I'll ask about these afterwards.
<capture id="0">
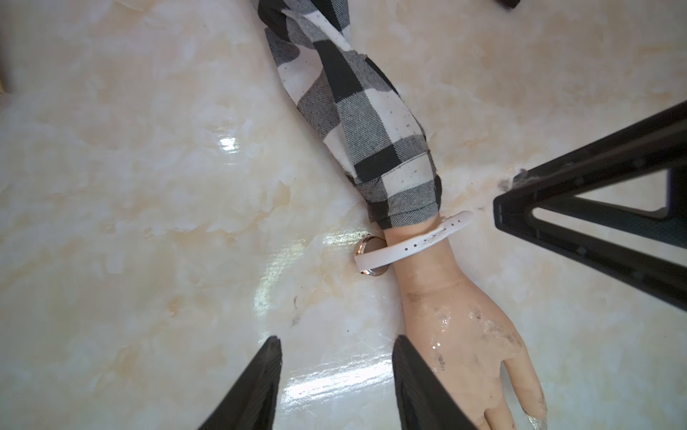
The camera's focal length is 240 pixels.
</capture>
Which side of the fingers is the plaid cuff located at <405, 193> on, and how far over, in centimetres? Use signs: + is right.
+4
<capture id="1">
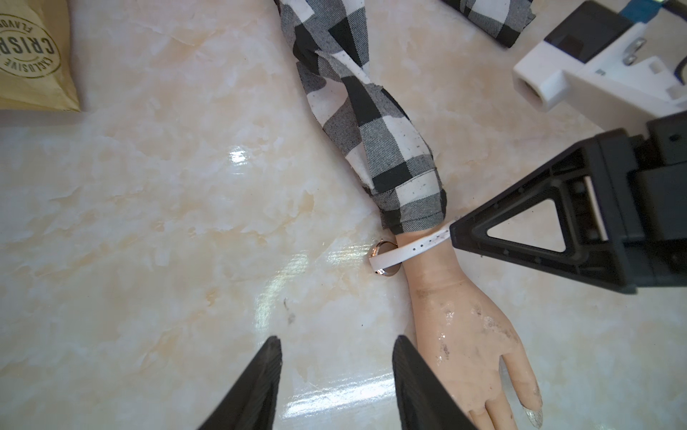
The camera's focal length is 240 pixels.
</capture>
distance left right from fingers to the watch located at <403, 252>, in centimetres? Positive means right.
+5
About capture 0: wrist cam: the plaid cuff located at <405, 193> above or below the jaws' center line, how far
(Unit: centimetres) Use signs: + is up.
+3
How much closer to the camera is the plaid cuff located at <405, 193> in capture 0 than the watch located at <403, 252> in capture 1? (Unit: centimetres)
3
